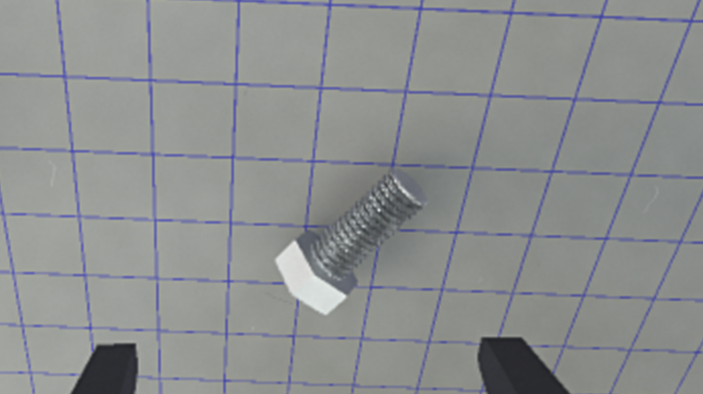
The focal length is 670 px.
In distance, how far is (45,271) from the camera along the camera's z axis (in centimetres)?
17.5

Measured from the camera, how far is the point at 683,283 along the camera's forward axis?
0.203m

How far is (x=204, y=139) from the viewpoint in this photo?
159 millimetres

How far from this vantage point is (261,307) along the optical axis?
191mm

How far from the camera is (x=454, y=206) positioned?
0.588 feet

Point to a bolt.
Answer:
(348, 242)

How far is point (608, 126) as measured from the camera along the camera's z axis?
0.562 feet

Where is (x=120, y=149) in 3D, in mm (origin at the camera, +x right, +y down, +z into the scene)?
(-57, -12, 157)

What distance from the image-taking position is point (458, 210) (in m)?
0.180

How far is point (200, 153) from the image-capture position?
161mm
